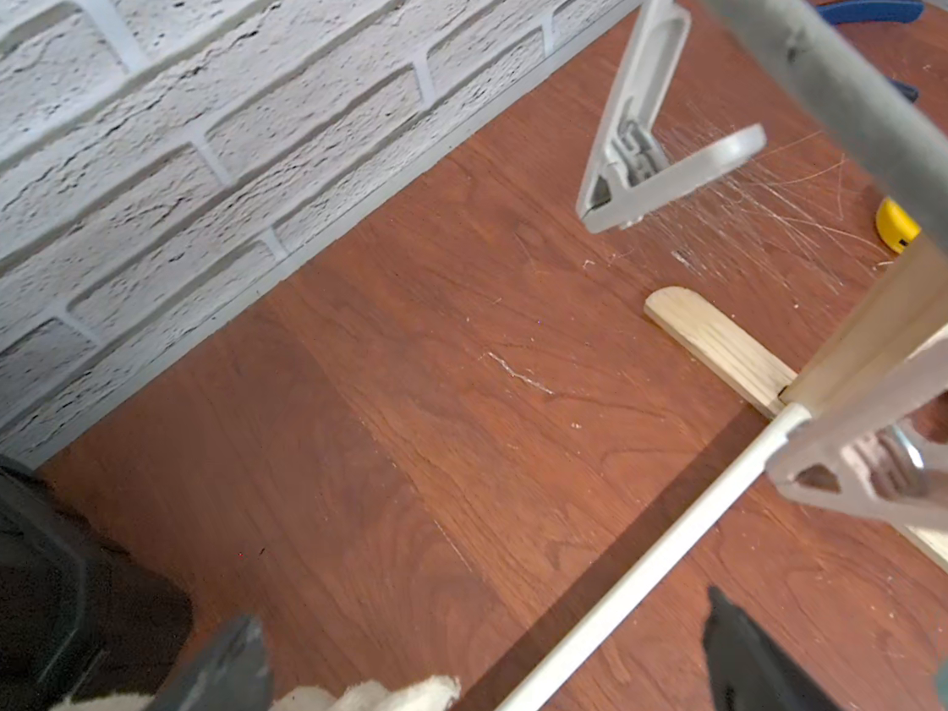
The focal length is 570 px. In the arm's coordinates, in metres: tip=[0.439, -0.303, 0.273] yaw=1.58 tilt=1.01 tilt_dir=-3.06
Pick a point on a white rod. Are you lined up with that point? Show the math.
White rod: at (744, 470)
Spot straight below the gripper: (544, 655)
Gap right in the picture ≈ 0.118 m
Gap up in the picture ≈ 0.085 m
Picture right, in the arm's axes = (cos(yaw), sin(yaw)) = (cos(1.58), sin(1.58)) = (-0.009, 1.000)
Picture up, in the arm's axes = (-sin(yaw), cos(yaw)) = (-1.000, -0.009)
Move = gap right × picture right + gap up × picture up = 0.118 × (-0.009, 1.000) + 0.085 × (-1.000, -0.009) = (-0.086, 0.117) m
New position = tip + move = (0.439, -0.303) + (-0.086, 0.117) = (0.353, -0.186) m
Length of the move = √((-0.086)² + 0.117²) = 0.145 m
Lined up (within 0.02 m)? 0.145 ≥ 0.02, so no
